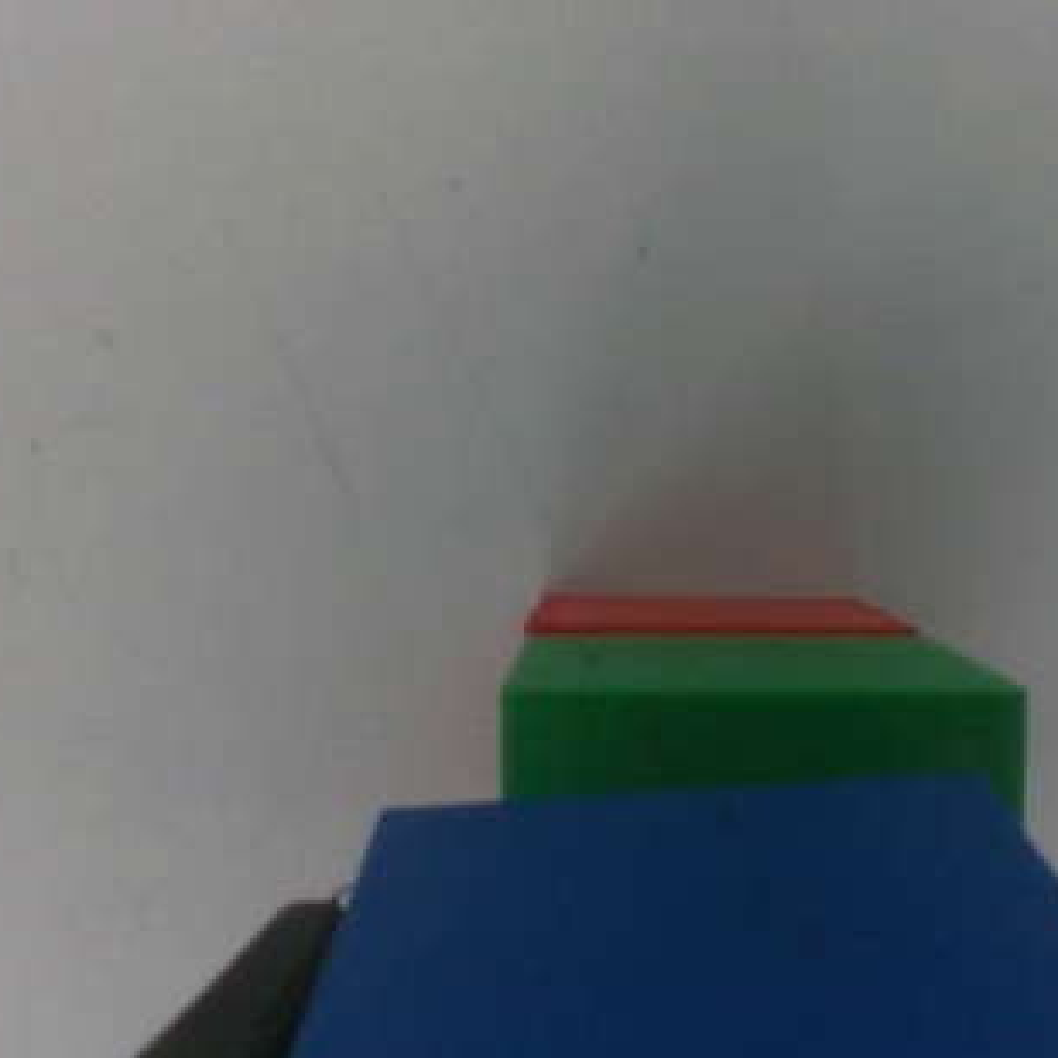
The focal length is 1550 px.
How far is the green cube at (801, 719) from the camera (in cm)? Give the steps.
Actual size ~ 5.2 cm
Edge pixels: (504, 710), (1020, 727)
Apparent size = sqrt((1020 - 504)**2 + (727 - 710)**2) = 516 px
Depth = focal length * actual size / apparent size = 1550 * 5.2 / 516 = 15.6 cm
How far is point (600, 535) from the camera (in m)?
0.24
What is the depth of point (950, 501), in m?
0.24
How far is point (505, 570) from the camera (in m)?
0.24
